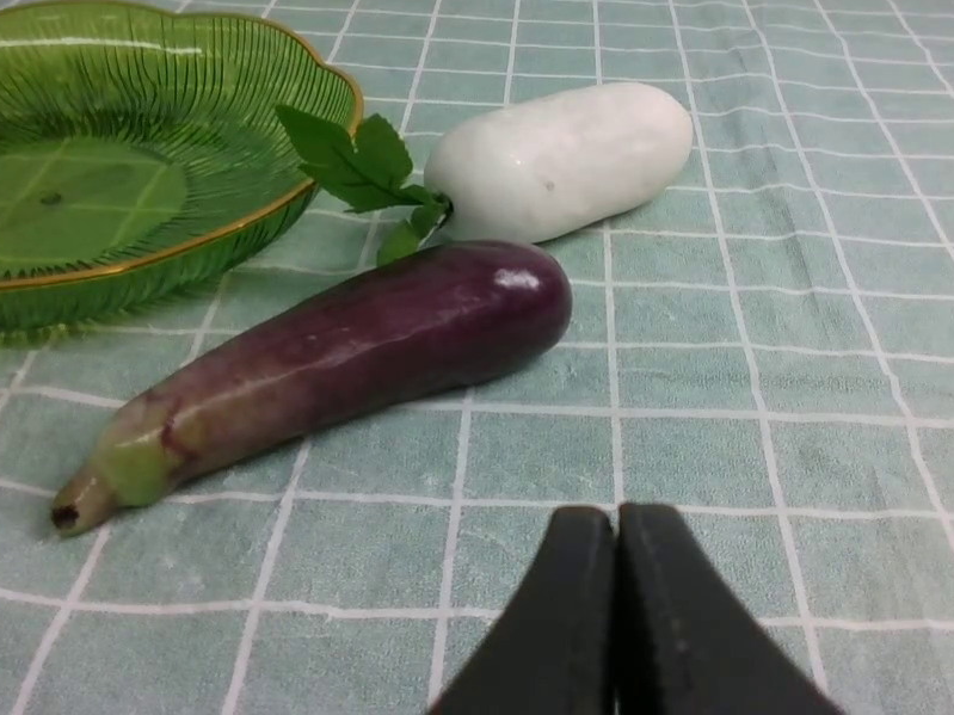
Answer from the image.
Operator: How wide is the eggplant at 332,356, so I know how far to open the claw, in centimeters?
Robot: about 3.7 cm
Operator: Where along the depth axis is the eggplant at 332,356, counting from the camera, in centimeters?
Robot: about 32.0 cm
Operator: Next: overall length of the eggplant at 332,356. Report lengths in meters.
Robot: about 0.151 m
